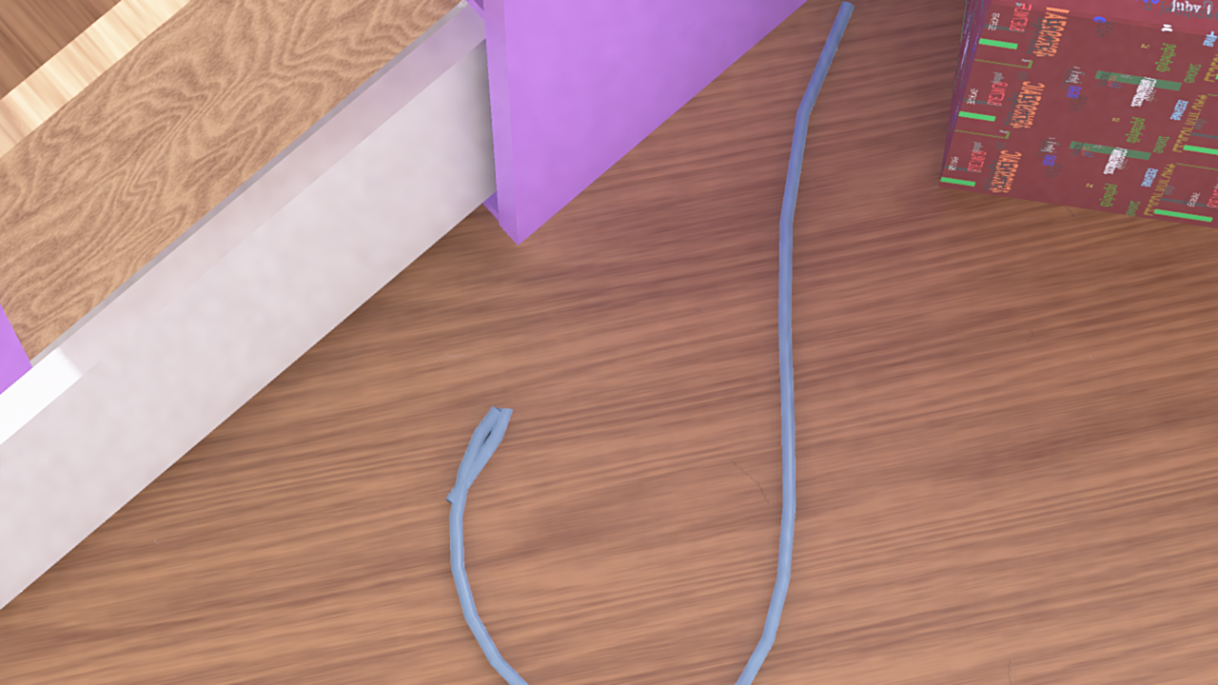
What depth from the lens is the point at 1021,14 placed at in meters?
0.990

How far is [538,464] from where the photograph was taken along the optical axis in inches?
43.86

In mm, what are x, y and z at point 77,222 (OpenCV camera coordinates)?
(-100, -23, 892)

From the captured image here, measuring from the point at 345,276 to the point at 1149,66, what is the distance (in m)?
0.195

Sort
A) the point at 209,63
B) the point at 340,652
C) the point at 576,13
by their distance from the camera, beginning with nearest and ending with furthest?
the point at 209,63
the point at 576,13
the point at 340,652

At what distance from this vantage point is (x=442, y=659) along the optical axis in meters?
1.103

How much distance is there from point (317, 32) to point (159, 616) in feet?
0.786

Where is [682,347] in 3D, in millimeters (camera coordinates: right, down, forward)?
(17, 1, 1121)

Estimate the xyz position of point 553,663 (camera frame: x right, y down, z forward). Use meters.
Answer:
(-0.013, 0.075, 1.103)

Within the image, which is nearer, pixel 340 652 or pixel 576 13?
pixel 576 13

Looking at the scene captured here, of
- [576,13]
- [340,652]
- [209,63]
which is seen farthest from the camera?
[340,652]

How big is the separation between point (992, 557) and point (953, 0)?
136 mm

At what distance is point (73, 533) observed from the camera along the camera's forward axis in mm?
1091

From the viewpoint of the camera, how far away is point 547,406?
111.7cm

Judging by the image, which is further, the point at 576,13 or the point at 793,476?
the point at 793,476

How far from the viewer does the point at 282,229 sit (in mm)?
1006

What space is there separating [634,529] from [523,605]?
32mm

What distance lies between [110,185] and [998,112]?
251mm

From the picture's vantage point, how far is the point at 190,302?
1.000 metres

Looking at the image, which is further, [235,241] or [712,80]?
[712,80]

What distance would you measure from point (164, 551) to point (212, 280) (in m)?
0.129

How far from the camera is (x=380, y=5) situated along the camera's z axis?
922 millimetres

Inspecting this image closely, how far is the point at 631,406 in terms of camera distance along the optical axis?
1.117 meters
